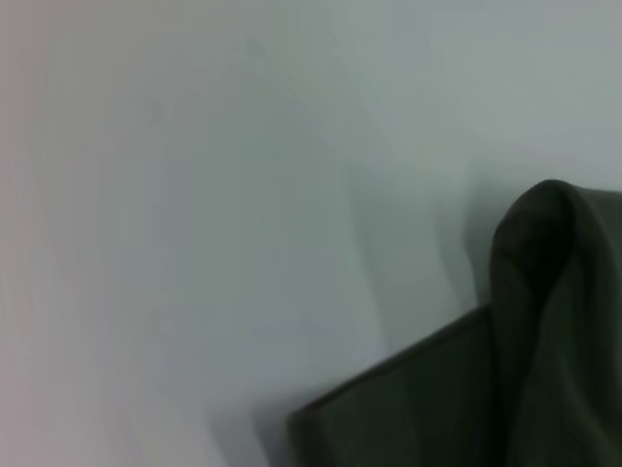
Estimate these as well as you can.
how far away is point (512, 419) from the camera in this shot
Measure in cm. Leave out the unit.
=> 22.0
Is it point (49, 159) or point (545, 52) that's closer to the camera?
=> point (49, 159)
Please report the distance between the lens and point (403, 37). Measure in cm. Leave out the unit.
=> 27.7
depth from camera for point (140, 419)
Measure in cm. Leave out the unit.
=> 18.3
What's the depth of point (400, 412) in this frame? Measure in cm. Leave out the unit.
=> 21.5
